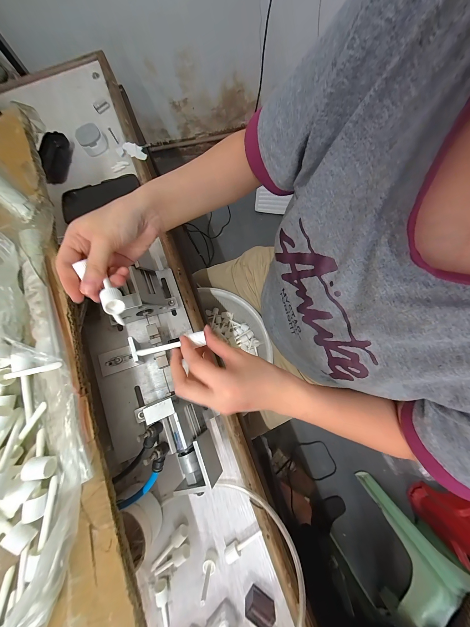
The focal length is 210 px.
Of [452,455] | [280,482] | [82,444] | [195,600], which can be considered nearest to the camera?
[452,455]

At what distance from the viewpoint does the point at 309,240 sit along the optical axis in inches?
9.11

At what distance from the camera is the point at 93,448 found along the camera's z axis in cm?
22.5

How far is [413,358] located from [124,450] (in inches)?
14.69

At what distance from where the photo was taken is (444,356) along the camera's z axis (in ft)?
0.510

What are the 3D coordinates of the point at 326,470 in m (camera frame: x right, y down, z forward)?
(0.433, 0.742, 0.982)

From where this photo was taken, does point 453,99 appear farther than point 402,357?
No

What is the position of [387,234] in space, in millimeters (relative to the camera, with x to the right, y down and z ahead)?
(123, -63, 167)

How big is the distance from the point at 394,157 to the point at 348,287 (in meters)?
0.105

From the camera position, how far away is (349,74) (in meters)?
0.151

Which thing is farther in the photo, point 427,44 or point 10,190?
point 10,190

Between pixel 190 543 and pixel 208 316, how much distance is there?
49.8cm

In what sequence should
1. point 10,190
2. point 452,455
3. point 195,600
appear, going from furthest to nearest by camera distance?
point 195,600
point 10,190
point 452,455

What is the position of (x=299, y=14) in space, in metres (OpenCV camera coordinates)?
(0.220, -1.023, 0.709)

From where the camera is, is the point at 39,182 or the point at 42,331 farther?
the point at 39,182

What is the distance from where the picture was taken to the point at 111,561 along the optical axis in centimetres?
21.0

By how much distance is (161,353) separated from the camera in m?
0.326

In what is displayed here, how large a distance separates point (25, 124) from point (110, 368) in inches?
14.72

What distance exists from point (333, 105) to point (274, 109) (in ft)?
0.288

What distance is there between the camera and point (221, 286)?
23.38 inches

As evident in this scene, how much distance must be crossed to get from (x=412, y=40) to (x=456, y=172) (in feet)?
0.271

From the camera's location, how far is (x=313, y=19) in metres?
0.764

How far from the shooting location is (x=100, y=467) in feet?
0.738
